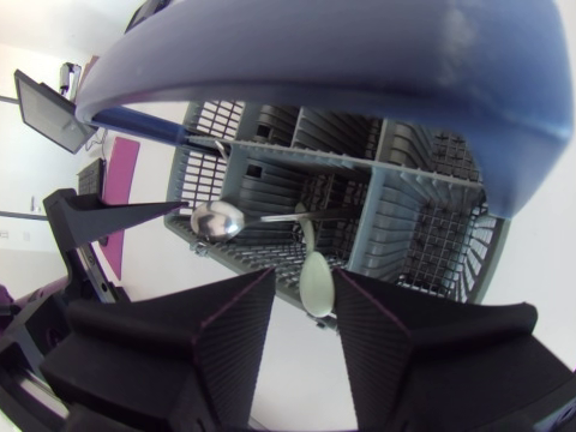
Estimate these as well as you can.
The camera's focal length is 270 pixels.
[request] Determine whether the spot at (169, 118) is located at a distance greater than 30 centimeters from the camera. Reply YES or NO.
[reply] YES
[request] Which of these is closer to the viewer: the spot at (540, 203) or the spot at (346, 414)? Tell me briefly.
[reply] the spot at (540, 203)
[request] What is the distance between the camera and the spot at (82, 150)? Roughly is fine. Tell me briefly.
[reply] Approximately 115 centimeters.
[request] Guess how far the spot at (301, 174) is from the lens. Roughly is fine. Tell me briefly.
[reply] The spot at (301, 174) sits about 23 centimeters away.
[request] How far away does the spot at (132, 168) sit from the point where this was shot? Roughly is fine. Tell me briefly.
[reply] The depth is 56 centimeters.
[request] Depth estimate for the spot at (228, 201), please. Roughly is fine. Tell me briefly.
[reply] It's about 19 centimeters away.
